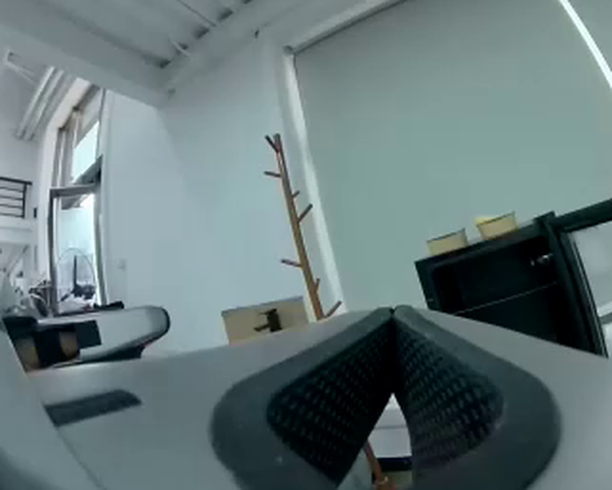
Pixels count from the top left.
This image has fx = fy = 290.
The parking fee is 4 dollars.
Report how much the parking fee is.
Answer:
The parking fee is 4 dollars.
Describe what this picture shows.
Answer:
A tilted wrist-camera view past a grey and black gripper shows a bright white room with a coat rack, a black cabinet-like unit with two small containers on top, and a tall window at the left.
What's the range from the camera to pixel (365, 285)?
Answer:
1.54 m.
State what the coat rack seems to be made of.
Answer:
The coat rack seems to be made of wood.
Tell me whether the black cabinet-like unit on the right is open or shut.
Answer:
It is open.
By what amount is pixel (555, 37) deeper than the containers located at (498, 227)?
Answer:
0.20 m.
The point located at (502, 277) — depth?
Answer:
0.65 m.
